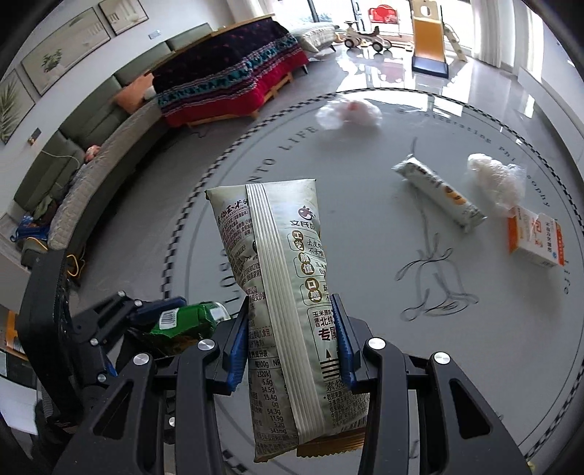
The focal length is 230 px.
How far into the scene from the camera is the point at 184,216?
35.2 cm

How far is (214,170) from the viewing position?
1.285ft

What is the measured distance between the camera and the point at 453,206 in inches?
8.26

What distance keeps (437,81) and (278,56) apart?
1.253 meters

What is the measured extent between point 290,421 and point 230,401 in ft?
0.539

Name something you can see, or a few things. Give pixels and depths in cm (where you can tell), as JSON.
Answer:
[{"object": "long white wrapper", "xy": [438, 192], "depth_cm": 22.3}, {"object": "red blanket", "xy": [234, 84], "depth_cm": 98.6}, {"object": "tall beige corn-snack bag", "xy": [277, 249], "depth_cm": 10.8}, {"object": "orange-and-white box", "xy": [535, 241]}, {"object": "table", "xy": [480, 347]}, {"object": "green packet", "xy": [190, 316], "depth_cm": 14.8}]

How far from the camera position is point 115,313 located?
15.1 cm

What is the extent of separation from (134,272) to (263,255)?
114.1cm

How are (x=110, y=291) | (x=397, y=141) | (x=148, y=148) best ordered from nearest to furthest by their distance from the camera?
(x=397, y=141)
(x=110, y=291)
(x=148, y=148)

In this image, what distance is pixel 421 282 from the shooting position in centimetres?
20.5

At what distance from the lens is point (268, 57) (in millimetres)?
1086

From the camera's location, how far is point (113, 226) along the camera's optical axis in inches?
47.52

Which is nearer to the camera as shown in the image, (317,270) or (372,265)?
(317,270)

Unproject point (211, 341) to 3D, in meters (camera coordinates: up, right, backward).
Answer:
(-0.037, -0.032, -0.079)

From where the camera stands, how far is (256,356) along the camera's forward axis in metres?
0.091

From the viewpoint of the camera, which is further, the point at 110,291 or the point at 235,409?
the point at 110,291

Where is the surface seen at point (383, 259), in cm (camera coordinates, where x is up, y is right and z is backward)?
(-1.5, 9.8, -23.0)

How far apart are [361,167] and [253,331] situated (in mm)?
282
